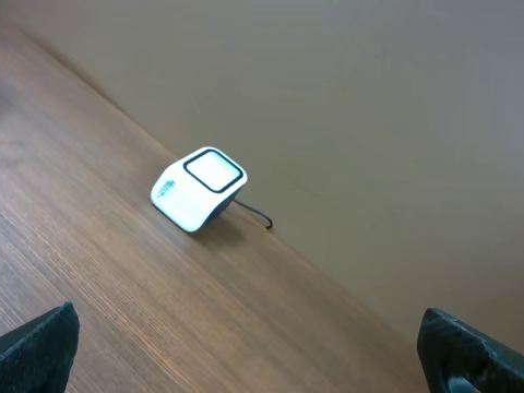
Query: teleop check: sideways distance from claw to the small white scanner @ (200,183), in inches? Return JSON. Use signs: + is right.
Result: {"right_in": -3}
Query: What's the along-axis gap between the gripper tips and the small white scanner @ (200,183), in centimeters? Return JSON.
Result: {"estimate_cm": 38}
